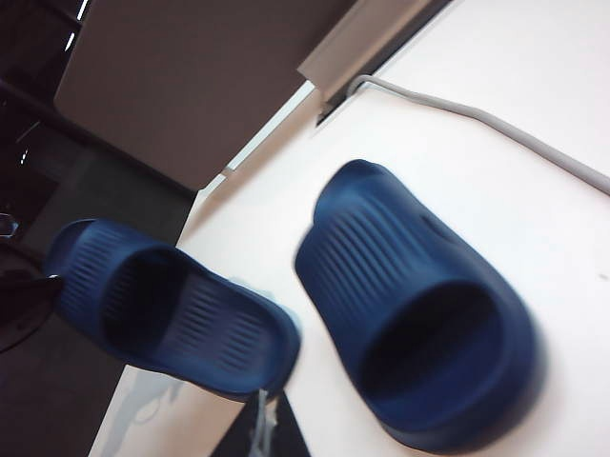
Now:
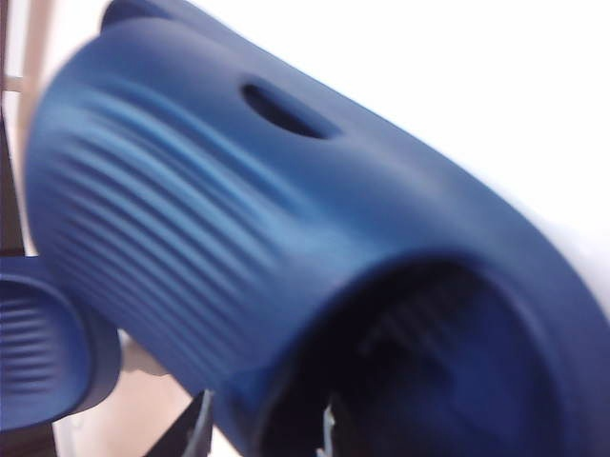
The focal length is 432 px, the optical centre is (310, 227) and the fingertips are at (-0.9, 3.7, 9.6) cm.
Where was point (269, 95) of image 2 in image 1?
[431, 222]
